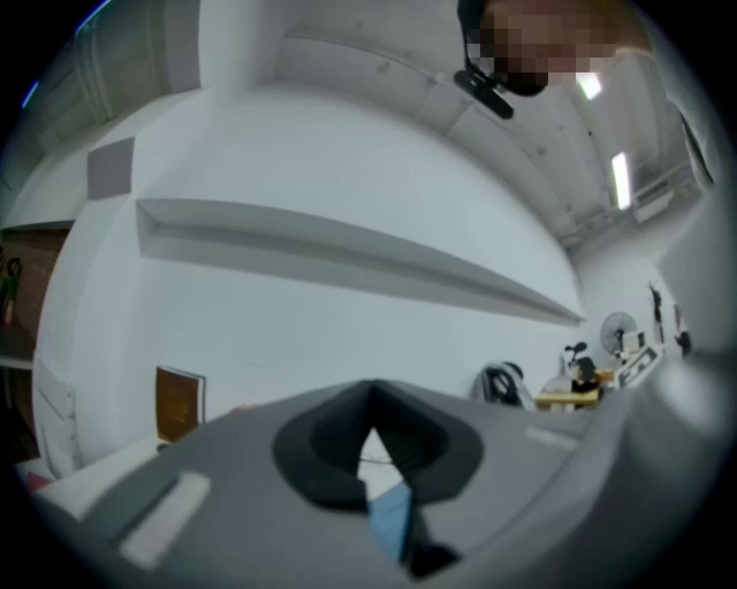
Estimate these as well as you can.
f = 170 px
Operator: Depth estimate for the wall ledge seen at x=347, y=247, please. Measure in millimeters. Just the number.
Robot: 646
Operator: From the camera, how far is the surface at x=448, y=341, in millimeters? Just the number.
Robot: 711
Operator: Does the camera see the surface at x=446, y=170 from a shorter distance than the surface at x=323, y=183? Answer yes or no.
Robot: no
